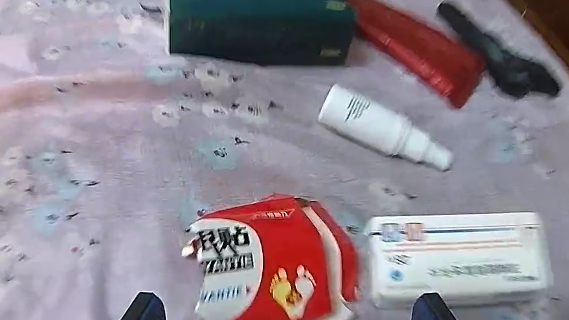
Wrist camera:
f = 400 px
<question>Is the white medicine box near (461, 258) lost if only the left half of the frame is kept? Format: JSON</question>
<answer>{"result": "yes"}</answer>
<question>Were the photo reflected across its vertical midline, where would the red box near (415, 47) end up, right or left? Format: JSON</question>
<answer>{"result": "left"}</answer>
